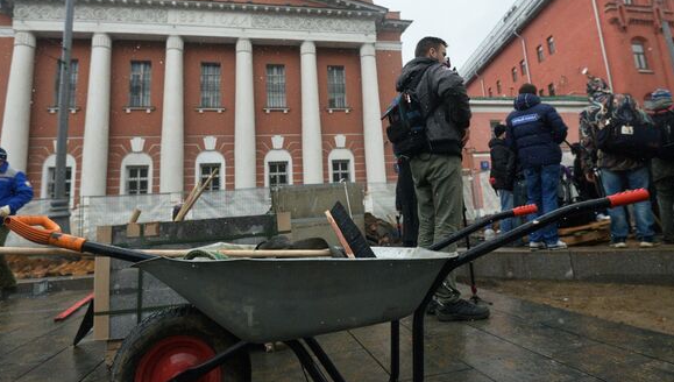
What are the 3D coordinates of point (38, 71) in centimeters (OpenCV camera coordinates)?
(-1292, -520, 1634)

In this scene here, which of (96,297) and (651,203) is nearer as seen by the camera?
(96,297)

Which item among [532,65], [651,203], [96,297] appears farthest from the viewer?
[532,65]

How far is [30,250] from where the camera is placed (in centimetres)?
160

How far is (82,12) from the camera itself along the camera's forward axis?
16320 millimetres

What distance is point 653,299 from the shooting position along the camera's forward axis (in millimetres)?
3095

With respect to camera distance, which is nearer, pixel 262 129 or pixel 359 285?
pixel 359 285

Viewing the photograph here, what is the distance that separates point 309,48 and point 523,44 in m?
21.6

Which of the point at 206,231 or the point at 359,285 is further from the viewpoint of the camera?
the point at 206,231

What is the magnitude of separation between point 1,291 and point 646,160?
925 centimetres

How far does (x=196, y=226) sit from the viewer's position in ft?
9.81

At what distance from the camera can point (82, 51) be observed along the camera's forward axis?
1676cm

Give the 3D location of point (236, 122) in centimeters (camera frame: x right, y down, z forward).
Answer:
(-446, -306, 1669)

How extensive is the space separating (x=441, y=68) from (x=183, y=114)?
1594 centimetres

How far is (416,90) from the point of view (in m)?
3.20

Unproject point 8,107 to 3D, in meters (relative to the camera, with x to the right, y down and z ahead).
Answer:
(-13.12, -3.35, 15.14)

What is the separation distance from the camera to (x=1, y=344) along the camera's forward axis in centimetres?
334

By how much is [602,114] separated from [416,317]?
14.0 feet

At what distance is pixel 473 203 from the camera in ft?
41.3

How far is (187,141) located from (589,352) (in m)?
17.2

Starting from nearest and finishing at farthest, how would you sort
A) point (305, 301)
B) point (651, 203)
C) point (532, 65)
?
point (305, 301) → point (651, 203) → point (532, 65)

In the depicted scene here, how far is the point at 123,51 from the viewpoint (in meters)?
17.1

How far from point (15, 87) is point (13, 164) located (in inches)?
130
